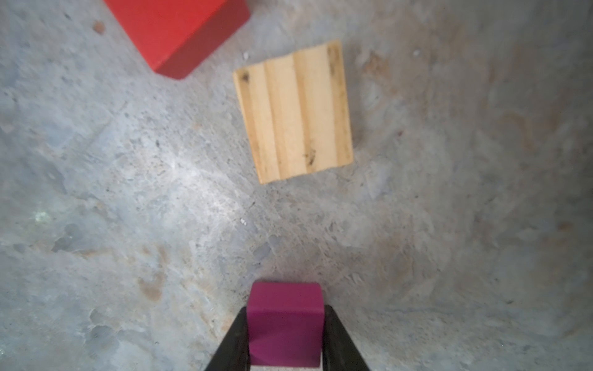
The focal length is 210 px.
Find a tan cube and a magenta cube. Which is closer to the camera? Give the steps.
Tan cube: pixel (291, 89), depth ≈ 5.7 cm
Magenta cube: pixel (285, 307), depth ≈ 8.1 cm
Comparison: 5.7 < 8.1
Answer: tan cube
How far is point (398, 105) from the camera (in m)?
0.069
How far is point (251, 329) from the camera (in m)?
0.083
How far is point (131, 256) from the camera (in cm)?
9.1
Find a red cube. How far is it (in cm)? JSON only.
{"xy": [176, 31], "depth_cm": 5.2}
